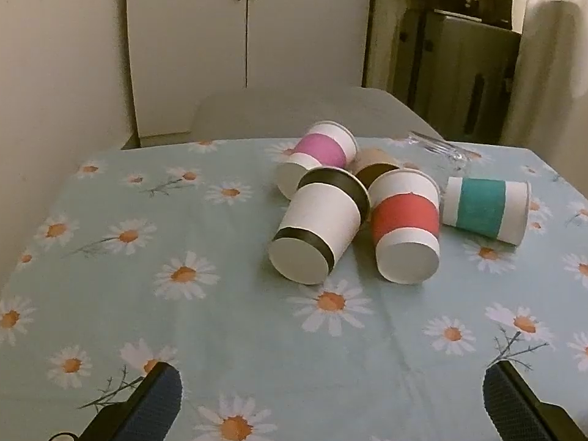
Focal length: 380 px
If I drag the teal-banded cup at pixel [494, 208] straight away from the red-banded cup at pixel [402, 194], which way does it move in the image, left or right? Format: JSON
Answer: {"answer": "right"}
To shift a digital zoom from framing the teal-banded cup at pixel [494, 208] to framing the red-banded cup at pixel [402, 194], which horizontal direction must the view pan in the image, left or right? Format: JSON
Answer: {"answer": "left"}
